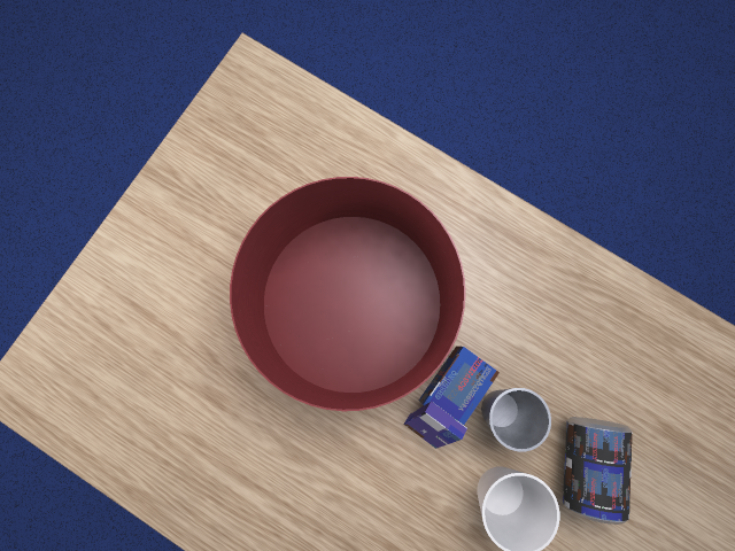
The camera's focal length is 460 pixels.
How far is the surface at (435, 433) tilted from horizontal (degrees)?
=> 67
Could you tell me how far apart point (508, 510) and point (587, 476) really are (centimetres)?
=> 11.5
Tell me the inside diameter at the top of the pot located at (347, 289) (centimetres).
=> 24.5
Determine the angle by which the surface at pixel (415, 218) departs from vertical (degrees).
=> 0
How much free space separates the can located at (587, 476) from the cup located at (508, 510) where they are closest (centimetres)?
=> 3.1
